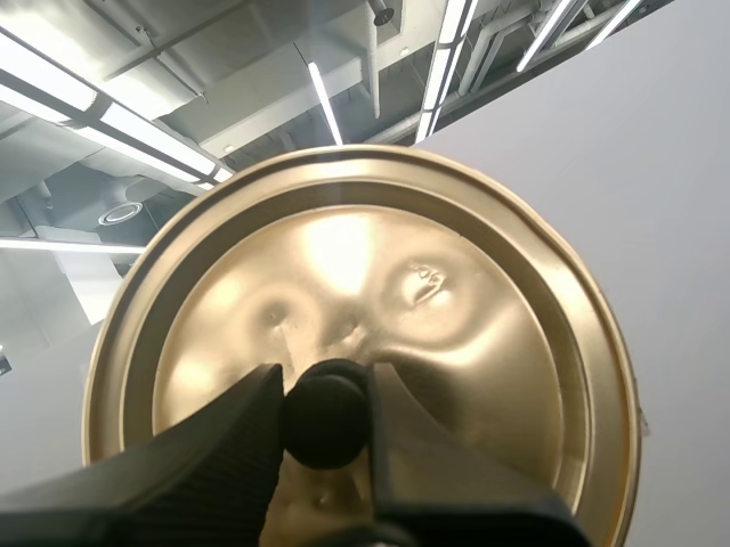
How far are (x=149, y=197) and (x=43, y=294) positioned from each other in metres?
0.976

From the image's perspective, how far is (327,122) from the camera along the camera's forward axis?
3.807m

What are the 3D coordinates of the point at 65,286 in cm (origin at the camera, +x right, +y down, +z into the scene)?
(-206.1, 10.8, 294.3)

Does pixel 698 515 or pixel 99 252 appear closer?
pixel 698 515

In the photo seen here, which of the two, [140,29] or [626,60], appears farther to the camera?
[140,29]

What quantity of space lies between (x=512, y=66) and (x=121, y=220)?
11.722 feet

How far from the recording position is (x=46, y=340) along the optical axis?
9.554 ft

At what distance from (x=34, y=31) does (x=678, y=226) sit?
2670mm

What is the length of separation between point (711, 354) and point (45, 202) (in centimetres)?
376.1

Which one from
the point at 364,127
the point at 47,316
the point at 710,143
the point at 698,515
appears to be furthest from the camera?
the point at 364,127

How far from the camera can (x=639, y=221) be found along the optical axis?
0.471m

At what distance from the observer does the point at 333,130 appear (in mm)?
3902

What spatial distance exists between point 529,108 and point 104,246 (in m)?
3.698

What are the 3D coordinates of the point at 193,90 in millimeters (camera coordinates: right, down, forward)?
(-1095, -1100, 2684)

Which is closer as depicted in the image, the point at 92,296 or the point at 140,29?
the point at 140,29

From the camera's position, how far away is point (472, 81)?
153.86 inches

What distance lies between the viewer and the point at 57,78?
3.429ft

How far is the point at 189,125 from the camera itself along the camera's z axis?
301.7 cm

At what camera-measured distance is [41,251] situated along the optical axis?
2978mm

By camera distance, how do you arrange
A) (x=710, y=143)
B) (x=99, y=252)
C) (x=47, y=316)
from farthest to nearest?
(x=99, y=252) → (x=47, y=316) → (x=710, y=143)

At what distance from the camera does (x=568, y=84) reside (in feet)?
1.745

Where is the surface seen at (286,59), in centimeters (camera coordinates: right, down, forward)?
(-53.1, -130.3, 272.0)

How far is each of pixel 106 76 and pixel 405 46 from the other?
194.7 centimetres
